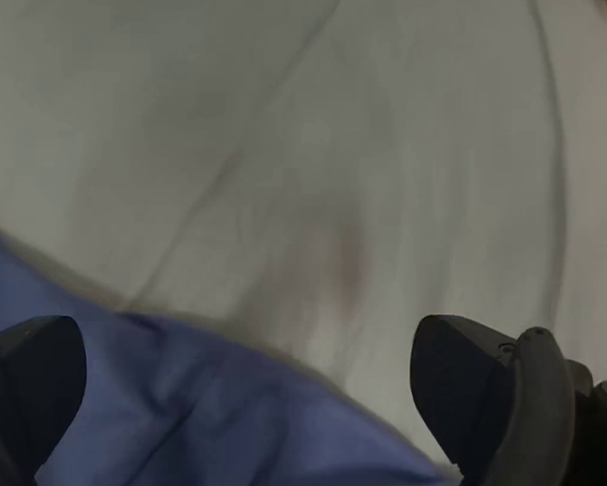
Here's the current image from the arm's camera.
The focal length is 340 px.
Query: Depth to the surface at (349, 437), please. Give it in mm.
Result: 139 millimetres.
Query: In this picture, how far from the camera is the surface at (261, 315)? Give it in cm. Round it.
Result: 15 centimetres.
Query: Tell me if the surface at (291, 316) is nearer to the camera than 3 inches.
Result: Nope.
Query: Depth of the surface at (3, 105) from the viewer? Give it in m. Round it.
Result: 0.15 metres.
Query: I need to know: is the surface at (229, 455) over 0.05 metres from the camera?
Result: Yep.
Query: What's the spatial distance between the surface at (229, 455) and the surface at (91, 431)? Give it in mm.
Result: 59 millimetres.
